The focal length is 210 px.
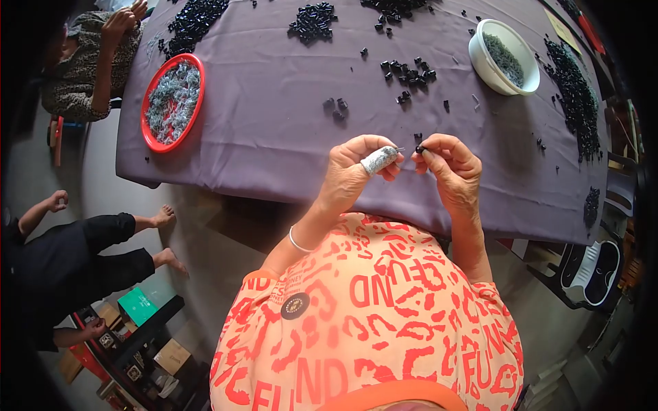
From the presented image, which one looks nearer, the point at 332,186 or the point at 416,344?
the point at 416,344

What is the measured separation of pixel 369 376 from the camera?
0.419 feet

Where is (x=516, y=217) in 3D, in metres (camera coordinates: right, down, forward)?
(0.423, 0.014, 0.325)

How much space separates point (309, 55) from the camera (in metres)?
0.307

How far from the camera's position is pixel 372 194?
0.351 m

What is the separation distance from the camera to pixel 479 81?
0.268m

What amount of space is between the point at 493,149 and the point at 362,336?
395 mm

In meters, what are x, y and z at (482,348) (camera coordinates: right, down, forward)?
(0.159, 0.139, 0.134)

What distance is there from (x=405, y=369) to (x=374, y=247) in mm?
172

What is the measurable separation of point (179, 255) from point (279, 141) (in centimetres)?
117.2

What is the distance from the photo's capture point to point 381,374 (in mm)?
127

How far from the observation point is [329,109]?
33.0cm

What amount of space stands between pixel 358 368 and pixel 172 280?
158.1cm

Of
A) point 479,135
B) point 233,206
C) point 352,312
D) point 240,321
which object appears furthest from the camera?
point 233,206

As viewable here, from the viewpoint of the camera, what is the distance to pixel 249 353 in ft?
0.516

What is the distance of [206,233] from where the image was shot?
1.009 m

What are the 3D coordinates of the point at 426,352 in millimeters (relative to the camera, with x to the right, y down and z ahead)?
(85, 120, 135)

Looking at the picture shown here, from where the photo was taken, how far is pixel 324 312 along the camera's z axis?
190 mm

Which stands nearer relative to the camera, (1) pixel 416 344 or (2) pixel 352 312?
(1) pixel 416 344

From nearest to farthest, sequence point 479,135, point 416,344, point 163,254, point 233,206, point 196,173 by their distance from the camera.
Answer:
1. point 416,344
2. point 479,135
3. point 196,173
4. point 233,206
5. point 163,254

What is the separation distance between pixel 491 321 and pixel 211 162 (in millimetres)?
531

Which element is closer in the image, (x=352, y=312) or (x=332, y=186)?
(x=352, y=312)

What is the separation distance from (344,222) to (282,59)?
32.0 cm
